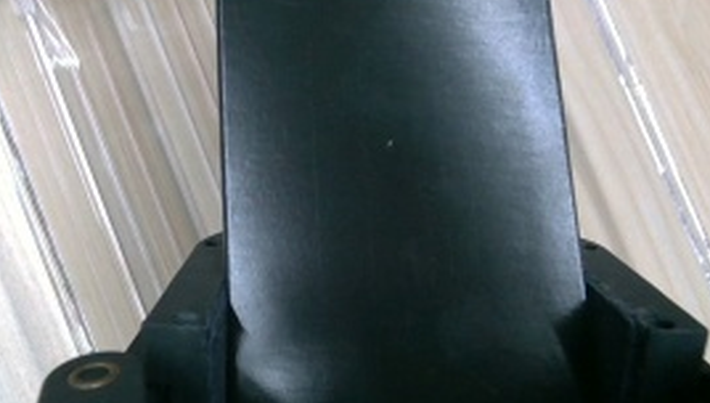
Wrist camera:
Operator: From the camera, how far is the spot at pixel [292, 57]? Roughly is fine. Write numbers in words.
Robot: Nine centimetres.
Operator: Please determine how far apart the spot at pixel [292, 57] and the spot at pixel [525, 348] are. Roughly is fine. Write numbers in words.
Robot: Five centimetres.
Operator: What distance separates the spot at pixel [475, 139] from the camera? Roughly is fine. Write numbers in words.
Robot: Eight centimetres.
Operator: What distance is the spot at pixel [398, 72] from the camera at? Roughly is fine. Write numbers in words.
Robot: Nine centimetres.
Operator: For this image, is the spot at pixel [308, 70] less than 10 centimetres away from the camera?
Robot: Yep.
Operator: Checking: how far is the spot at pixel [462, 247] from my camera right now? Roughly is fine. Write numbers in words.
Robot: Eight centimetres.
